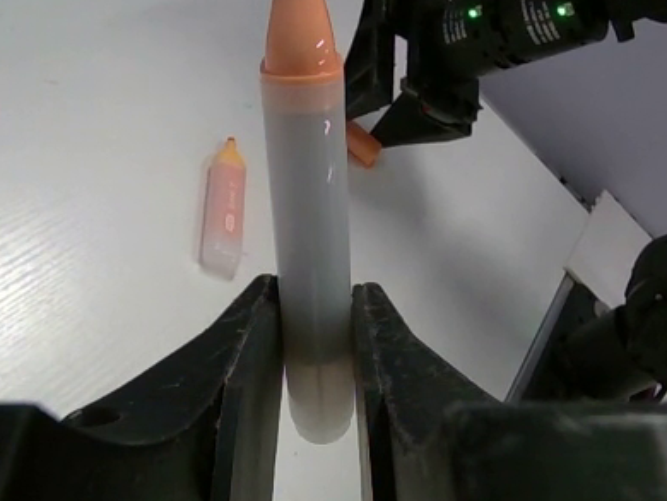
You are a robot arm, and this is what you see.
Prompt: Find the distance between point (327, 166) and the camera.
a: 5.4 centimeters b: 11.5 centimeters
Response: b: 11.5 centimeters

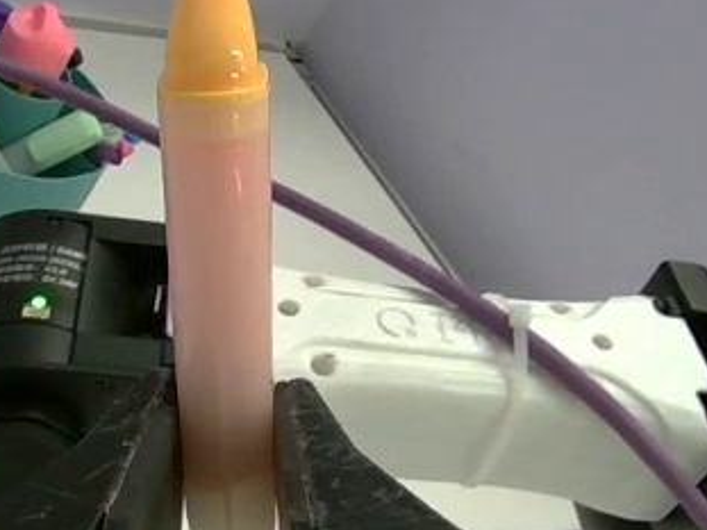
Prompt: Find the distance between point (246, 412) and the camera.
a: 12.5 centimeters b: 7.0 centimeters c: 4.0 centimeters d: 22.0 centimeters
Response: a: 12.5 centimeters

